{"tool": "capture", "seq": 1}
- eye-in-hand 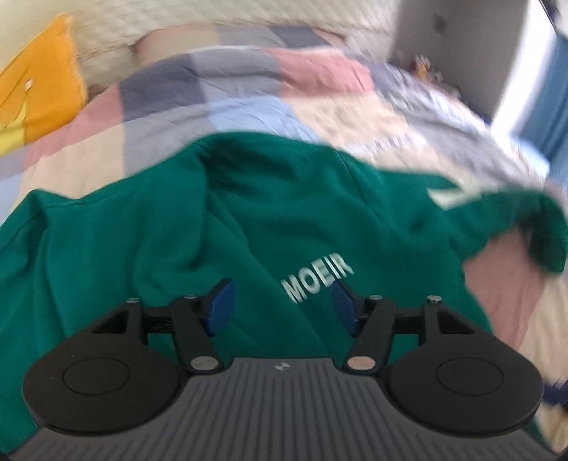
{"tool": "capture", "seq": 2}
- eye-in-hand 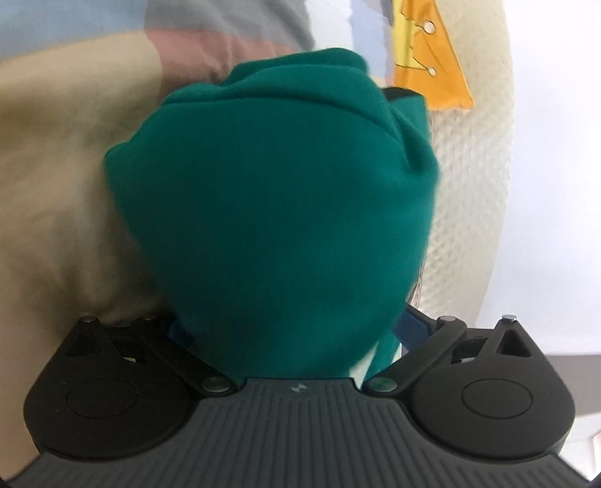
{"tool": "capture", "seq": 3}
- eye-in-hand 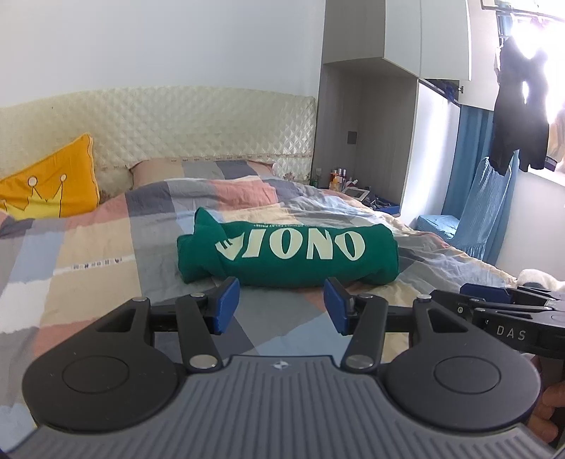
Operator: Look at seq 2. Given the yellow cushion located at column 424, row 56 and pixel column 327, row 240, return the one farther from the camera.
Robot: The yellow cushion located at column 424, row 56
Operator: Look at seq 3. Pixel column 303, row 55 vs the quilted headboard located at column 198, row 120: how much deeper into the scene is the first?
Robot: 223 millimeters
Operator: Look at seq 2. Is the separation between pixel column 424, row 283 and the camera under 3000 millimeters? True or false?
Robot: True
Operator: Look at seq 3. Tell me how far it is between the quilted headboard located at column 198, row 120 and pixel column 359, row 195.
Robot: 1047 millimeters
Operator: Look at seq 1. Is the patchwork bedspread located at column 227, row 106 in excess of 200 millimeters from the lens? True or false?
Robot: True
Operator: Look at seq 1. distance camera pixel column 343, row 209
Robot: 276 millimeters
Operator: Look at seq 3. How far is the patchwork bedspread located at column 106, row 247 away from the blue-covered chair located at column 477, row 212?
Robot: 1739 millimeters
